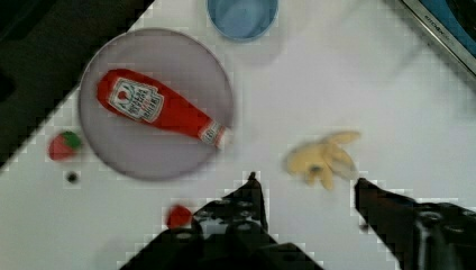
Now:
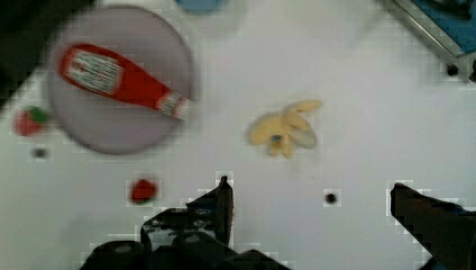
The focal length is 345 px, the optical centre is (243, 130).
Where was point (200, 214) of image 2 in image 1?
on the gripper
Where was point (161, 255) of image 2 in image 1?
on the gripper
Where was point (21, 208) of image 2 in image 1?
out of view
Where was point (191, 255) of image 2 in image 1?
on the gripper
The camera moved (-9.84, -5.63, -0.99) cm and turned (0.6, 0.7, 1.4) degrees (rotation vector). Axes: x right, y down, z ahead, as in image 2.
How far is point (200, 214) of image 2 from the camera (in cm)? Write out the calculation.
Match in image 1: it moves with the camera, so can't triangulate
Depth by eye ≈ 12.3 cm
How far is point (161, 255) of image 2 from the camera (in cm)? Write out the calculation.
Match in image 1: it moves with the camera, so can't triangulate
Depth by eye ≈ 10.1 cm
